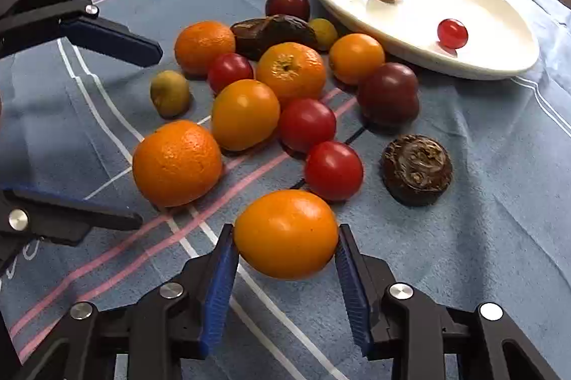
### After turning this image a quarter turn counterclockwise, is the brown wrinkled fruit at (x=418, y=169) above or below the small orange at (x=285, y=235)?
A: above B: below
A: above

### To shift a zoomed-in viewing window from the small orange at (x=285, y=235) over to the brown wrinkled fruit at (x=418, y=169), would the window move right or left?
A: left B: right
B: right

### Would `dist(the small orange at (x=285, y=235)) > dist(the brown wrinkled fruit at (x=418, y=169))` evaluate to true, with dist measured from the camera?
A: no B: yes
A: no

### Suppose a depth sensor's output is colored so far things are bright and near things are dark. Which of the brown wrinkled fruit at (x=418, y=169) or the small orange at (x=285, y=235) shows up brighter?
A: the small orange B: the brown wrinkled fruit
B: the brown wrinkled fruit

